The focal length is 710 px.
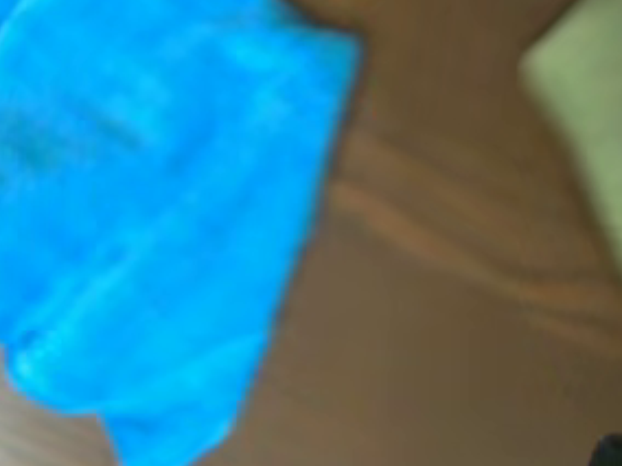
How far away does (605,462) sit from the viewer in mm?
92

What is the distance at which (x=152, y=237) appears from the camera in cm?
32.3

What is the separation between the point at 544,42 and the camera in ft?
1.158

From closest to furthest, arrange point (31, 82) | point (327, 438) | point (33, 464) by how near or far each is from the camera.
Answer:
point (31, 82) < point (33, 464) < point (327, 438)

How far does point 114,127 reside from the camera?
0.317m

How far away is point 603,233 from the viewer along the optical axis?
0.389 meters

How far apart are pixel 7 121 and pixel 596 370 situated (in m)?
0.325

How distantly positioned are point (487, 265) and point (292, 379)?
0.115 metres

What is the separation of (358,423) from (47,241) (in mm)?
179

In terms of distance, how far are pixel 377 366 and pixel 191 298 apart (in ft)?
0.338

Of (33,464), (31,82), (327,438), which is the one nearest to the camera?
(31,82)

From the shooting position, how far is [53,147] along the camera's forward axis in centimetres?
31.2

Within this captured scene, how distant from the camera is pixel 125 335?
12.75 inches

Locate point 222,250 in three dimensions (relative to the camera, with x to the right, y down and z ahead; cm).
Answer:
(-4.2, 0.8, 33.2)

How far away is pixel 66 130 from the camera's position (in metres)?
0.312

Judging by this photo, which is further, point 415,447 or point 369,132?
point 415,447

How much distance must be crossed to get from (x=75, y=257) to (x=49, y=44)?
9.7cm

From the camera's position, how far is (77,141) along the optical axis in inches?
12.37

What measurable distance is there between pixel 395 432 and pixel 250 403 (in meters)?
0.078

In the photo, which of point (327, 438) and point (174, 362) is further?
point (327, 438)

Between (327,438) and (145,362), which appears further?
(327,438)

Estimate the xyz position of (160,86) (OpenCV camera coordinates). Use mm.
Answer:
(-69, -67, 321)

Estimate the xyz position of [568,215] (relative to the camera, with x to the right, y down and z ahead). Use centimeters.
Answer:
(13.1, -0.9, 38.3)
